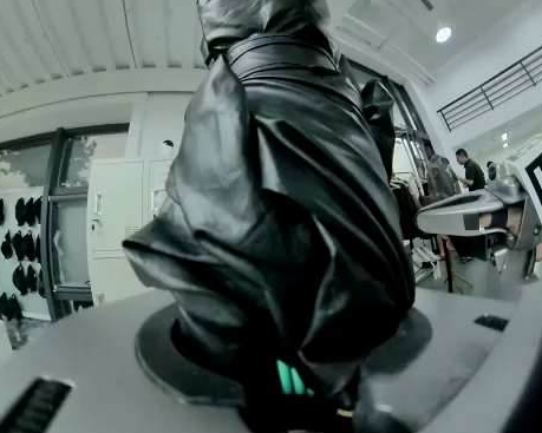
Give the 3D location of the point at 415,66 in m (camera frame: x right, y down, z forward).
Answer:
(4.125, -4.151, 3.025)

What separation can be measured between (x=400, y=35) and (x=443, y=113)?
2.839 meters

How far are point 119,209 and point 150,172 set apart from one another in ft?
0.748

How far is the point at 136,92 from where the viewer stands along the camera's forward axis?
1.144 metres

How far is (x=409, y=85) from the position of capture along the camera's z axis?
3466 mm

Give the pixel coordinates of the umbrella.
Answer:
[286, 190]

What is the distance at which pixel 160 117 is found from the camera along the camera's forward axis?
4.061 feet

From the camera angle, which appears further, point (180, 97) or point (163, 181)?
point (180, 97)

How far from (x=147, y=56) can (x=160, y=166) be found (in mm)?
1228

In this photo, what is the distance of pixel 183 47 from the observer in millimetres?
1021

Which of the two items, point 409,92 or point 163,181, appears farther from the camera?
point 409,92

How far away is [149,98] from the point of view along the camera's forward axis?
1.211 m

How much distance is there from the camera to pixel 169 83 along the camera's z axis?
3.945 feet

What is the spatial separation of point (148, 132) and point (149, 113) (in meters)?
0.195

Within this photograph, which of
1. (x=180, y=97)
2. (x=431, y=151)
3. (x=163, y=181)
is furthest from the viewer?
(x=431, y=151)

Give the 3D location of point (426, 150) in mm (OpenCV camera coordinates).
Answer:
(3855, -1505, 3268)

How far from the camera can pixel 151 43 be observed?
886 millimetres

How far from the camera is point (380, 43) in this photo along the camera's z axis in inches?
100.22
